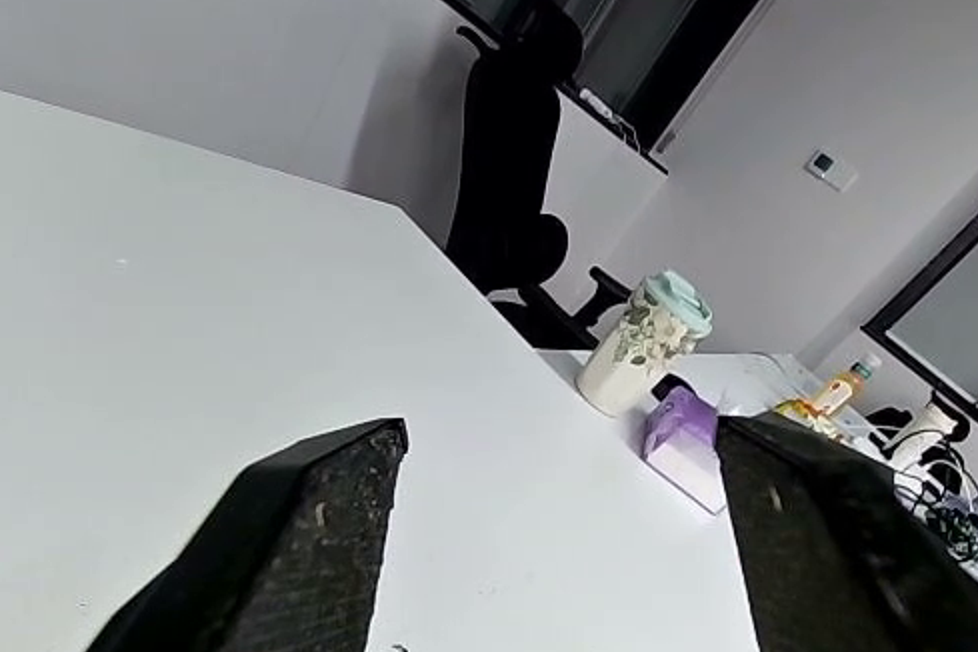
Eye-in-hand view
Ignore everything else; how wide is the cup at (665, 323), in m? Around 0.069m
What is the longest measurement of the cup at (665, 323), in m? Around 0.155m
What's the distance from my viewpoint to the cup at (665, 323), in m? Around 0.584m
